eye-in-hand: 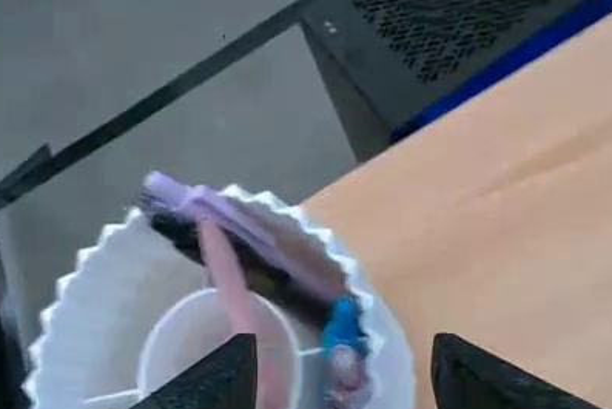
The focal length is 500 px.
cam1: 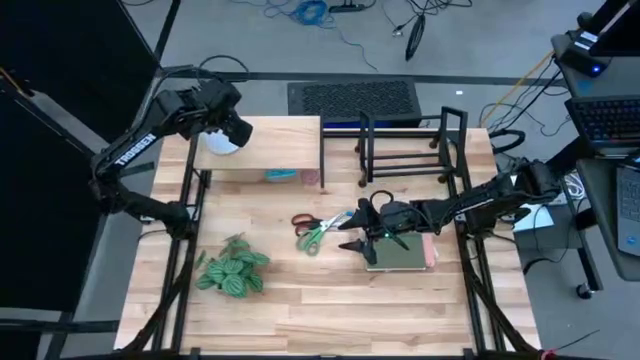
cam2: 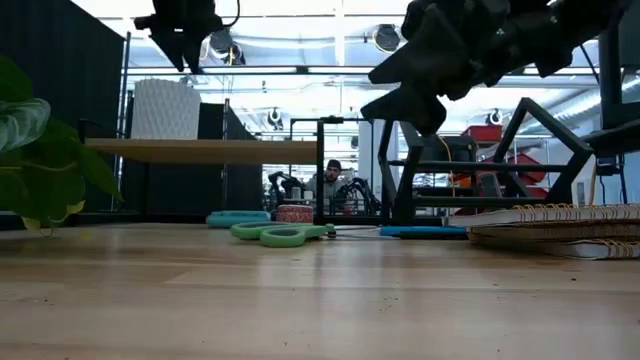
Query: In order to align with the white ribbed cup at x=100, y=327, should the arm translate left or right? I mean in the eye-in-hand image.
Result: left
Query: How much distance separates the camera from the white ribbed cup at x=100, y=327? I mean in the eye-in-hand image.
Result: 7.3 inches
